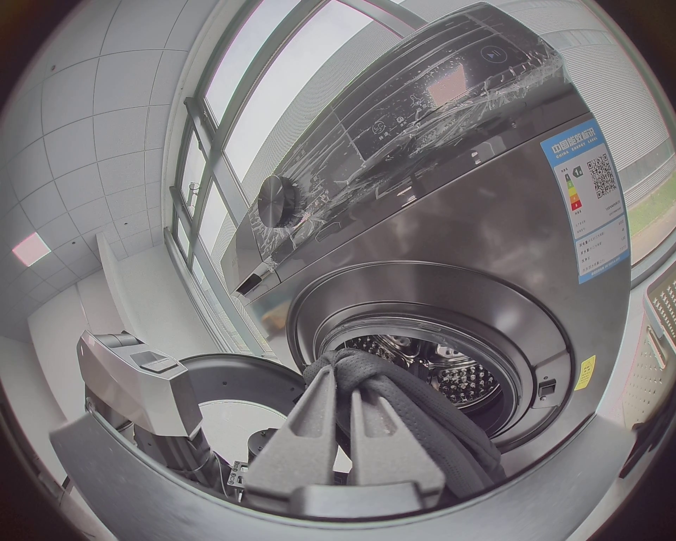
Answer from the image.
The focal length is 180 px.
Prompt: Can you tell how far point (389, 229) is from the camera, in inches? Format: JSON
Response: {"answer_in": 5.8}

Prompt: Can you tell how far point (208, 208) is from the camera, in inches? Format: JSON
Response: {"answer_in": 68.0}

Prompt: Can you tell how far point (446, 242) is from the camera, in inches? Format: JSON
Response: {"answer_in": 5.0}

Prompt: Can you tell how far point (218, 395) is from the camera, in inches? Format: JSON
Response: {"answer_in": 10.0}

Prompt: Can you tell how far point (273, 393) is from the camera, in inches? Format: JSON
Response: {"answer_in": 11.6}

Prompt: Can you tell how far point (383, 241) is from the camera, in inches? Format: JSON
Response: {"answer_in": 6.1}

